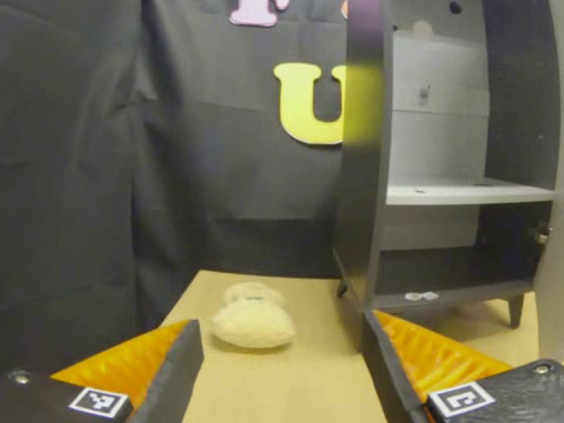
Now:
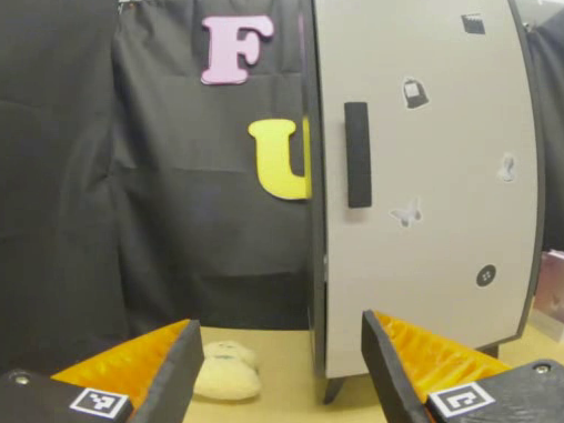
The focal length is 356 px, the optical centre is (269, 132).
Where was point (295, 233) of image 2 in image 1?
[315, 179]
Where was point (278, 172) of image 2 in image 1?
[300, 116]
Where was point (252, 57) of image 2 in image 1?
[282, 2]
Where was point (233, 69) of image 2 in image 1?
[263, 12]
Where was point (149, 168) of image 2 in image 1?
[171, 100]
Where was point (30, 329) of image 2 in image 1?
[32, 267]
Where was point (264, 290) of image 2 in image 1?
[279, 235]
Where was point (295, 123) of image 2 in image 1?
[322, 70]
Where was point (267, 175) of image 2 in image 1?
[289, 118]
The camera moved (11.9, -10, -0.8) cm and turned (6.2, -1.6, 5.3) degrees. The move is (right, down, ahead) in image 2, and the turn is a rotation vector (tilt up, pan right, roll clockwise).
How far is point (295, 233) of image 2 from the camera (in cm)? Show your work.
Match in image 1: (315, 179)
Lens distortion: too large to triangulate
Depth by eye ≈ 112.6 cm
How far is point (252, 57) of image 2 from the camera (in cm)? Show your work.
Match in image 1: (282, 2)
Lens distortion: too large to triangulate
Depth by eye ≈ 145.6 cm
